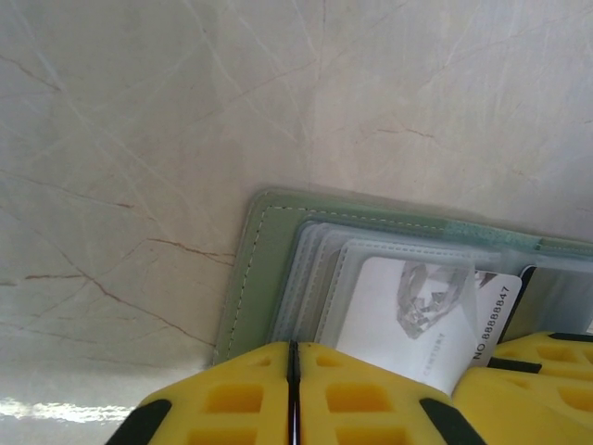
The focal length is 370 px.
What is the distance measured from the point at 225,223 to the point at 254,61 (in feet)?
0.113

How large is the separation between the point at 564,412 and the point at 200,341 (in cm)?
9.1

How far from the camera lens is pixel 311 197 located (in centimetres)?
8.7

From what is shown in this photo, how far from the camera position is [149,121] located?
0.068 metres

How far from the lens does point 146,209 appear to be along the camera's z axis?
0.074 metres

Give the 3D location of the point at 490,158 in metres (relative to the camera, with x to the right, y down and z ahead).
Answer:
(0.058, -0.019, 0.104)

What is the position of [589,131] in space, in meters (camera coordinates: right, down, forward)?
(0.096, -0.030, 0.116)

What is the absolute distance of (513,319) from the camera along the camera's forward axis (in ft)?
0.399

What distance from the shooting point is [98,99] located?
0.064 metres

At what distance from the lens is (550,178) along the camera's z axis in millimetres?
118

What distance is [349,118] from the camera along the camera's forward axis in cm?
8.3

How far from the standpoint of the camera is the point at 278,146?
3.13 inches

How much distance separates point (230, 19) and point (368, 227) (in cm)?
5.8

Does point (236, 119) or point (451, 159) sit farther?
point (451, 159)

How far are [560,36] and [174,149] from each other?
10.4cm

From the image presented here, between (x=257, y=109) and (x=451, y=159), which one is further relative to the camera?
(x=451, y=159)

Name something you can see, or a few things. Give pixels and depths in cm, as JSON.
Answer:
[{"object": "pale card", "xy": [398, 316], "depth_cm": 9.9}]
